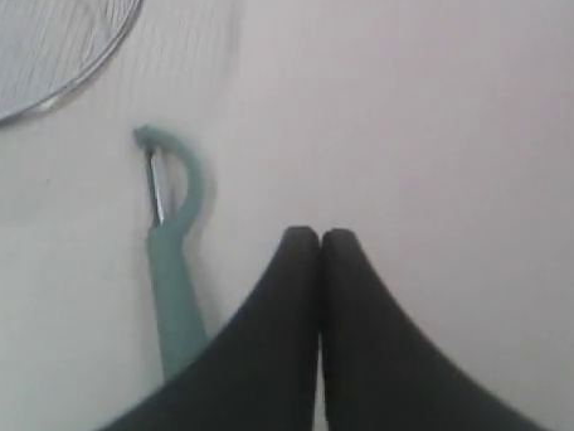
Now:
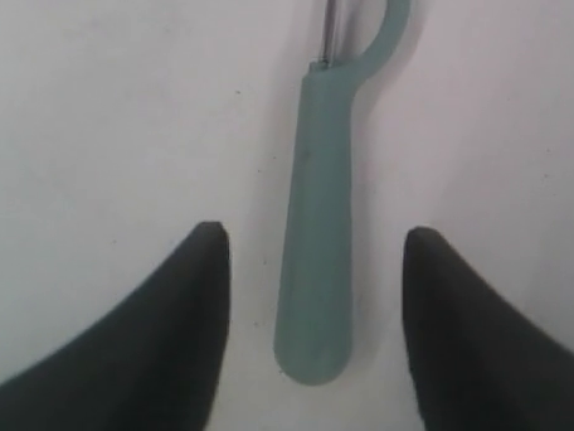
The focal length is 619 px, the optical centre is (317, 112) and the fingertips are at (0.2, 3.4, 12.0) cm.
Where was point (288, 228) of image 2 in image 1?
[157, 331]
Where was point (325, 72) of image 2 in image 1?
[158, 228]
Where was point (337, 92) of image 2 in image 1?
[170, 238]
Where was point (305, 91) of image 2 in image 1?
[148, 245]
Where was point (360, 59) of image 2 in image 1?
[179, 213]
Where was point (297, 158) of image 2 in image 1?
[153, 288]
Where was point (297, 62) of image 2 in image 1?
[142, 233]
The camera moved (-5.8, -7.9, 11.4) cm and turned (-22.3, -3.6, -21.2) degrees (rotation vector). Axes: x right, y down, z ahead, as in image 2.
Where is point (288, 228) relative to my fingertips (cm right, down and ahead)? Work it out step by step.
Same point in image 1: (157, 331)
Lens distortion: small
Without the rotation = (157, 331) rotated by (22.3, 3.6, 21.2) degrees = (182, 25)
Parallax in y = 25 - 228 = -203 px
Pixels from centre = 25 - 112 = -87 px
Depth = (focal length * move down - pixels from centre * move ahead) / parallax = (619 * (-7.9) - (-87) * 11.4) / (-203) = (-4890.1 - (-991.8)) / (-203) = -3898.3 / (-203) = 19.2 cm
Right of the camera = (x - centre x) * depth / focal length = (288 - 317) * 19.2 / 619 = -0.9 cm
Down from the camera = (y - centre y) * depth / focal length = (228 - 112) * 19.2 / 619 = 3.6 cm
Offset = (right, down, depth) - fingertips = (-0.9, 3.6, 19.2) - (0.2, 3.4, 12.0) = (-1.1, 0.2, 7.2) cm
Between the fingers? no
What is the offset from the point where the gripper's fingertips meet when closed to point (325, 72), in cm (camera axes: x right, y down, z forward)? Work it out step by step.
Same point in image 1: (158, 228)
Lens distortion: small
Without the rotation = (158, 228) rotated by (22.3, 3.6, 21.2) degrees = (209, -70)
Parallax in y = -70 - 72 = -142 px
Pixels from centre = -70 - 112 = -182 px
Depth = (focal length * move down - pixels from centre * move ahead) / parallax = (619 * (-7.9) - (-182) * 11.4) / (-142) = (-4890.1 - (-2074.8)) / (-142) = -2815.3 / (-142) = 19.8 cm
Right of the camera = (x - centre x) * depth / focal length = (325 - 317) * 19.8 / 619 = 0.3 cm
Down from the camera = (y - centre y) * depth / focal length = (72 - 112) * 19.8 / 619 = -1.3 cm
Offset = (right, down, depth) - fingertips = (0.3, -1.3, 19.8) - (0.2, 3.4, 12.0) = (0.1, -4.7, 7.8) cm
Between the fingers? no
